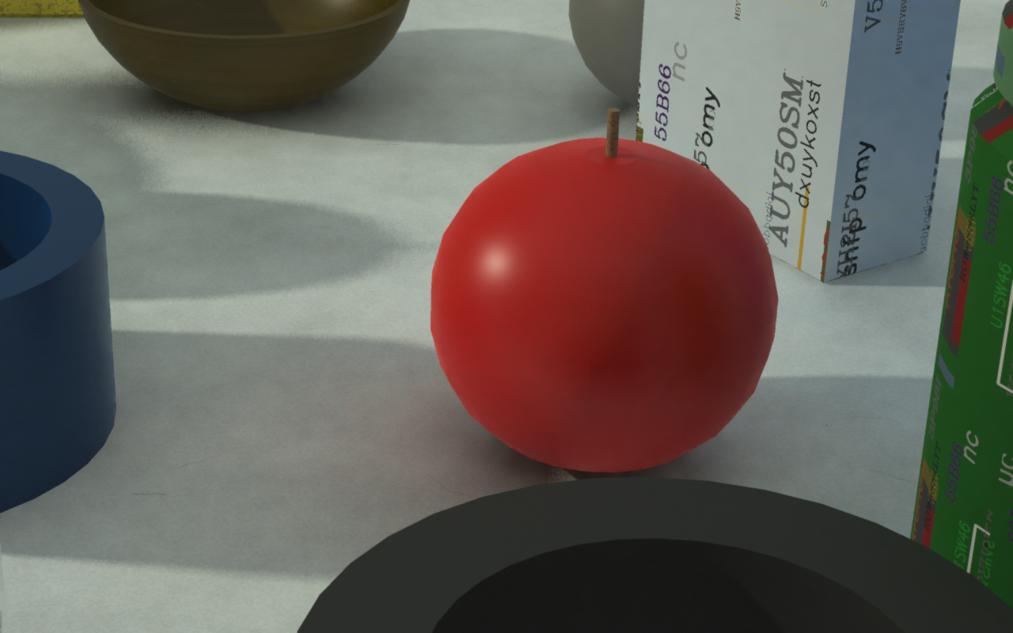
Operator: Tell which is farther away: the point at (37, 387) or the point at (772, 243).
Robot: The point at (772, 243)
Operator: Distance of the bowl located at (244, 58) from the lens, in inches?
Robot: About 23.6in
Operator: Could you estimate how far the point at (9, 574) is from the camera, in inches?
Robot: About 15.7in
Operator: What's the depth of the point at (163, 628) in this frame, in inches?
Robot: About 15.1in
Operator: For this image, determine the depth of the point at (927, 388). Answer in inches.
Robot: About 19.0in
